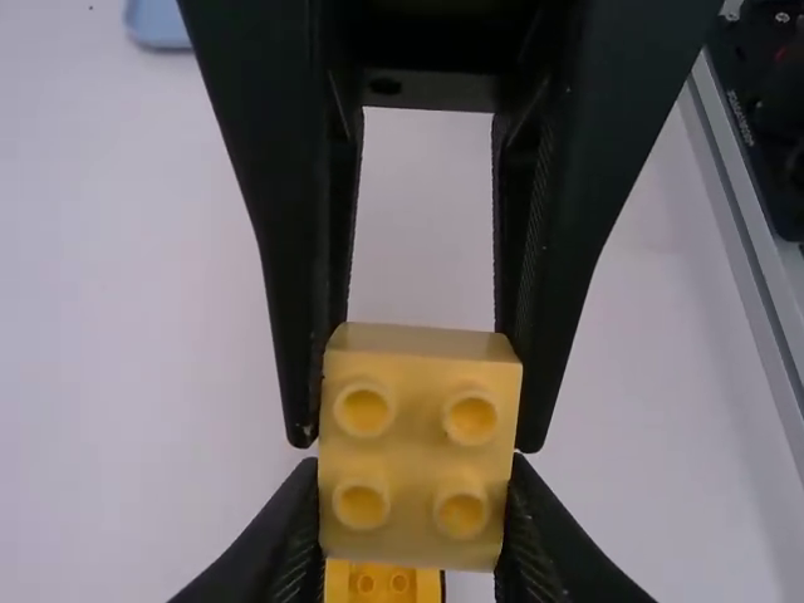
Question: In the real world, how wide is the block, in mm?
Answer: around 30mm

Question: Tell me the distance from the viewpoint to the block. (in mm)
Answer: around 76mm

